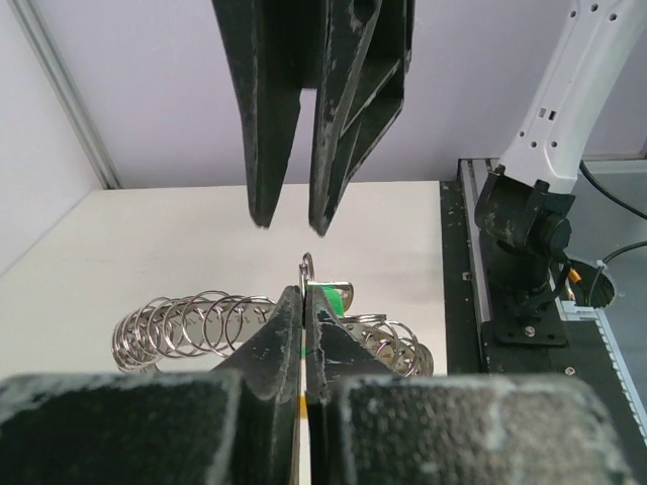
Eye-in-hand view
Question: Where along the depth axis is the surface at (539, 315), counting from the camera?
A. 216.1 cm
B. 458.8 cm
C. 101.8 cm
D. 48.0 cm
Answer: D.

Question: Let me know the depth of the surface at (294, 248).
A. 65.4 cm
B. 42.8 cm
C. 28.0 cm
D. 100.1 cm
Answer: A.

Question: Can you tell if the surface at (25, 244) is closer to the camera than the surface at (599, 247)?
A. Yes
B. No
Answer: B.

